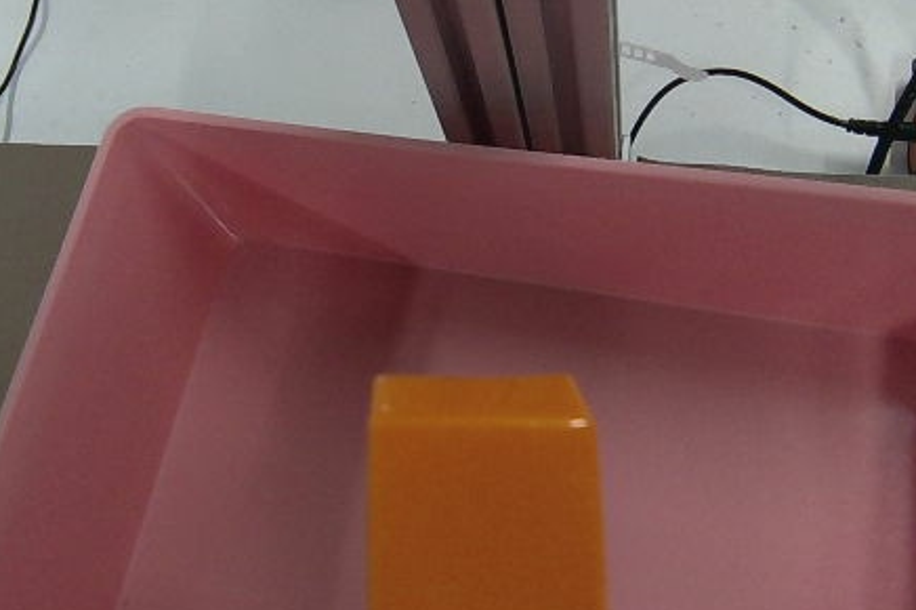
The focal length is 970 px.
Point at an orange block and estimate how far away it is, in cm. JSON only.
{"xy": [486, 545], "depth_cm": 11.9}
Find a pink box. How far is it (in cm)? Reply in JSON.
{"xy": [818, 367], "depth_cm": 36.1}
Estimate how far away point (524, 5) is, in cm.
27.6
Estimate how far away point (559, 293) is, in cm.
39.4
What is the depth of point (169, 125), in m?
0.352
